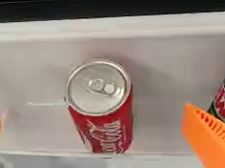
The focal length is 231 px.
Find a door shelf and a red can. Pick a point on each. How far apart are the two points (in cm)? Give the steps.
Door shelf: at (18, 33), depth ≈ 18.6 cm
Red can: at (101, 118), depth ≈ 17.3 cm
Gap across the image ≈ 9.3 cm
Depth gap = 18.6 - 17.3 = 1.3 cm
Total distance = sqrt(gap across the image^2 + depth gap^2) = sqrt(9.3^2 + 1.3^2) = 9.4 cm
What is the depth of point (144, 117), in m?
0.26
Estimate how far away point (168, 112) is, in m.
0.26
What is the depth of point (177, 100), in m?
0.26
